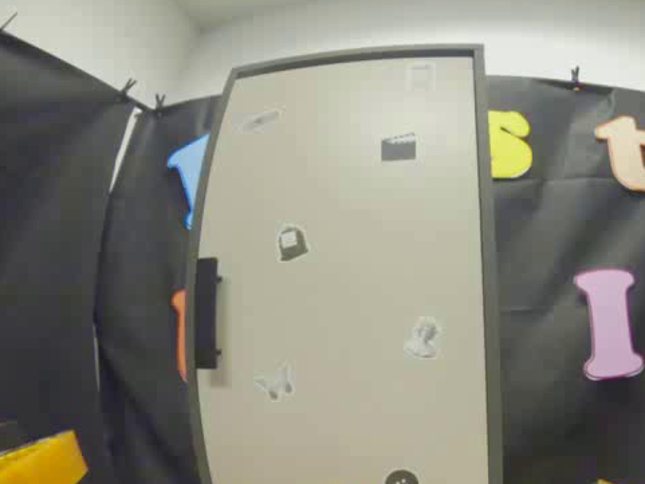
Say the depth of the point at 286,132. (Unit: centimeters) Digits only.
60.2
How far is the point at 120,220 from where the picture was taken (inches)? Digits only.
49.3
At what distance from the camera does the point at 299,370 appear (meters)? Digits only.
0.487
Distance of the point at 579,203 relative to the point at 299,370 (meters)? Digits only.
0.939
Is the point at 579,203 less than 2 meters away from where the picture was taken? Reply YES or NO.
YES.
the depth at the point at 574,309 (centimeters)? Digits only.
93.9
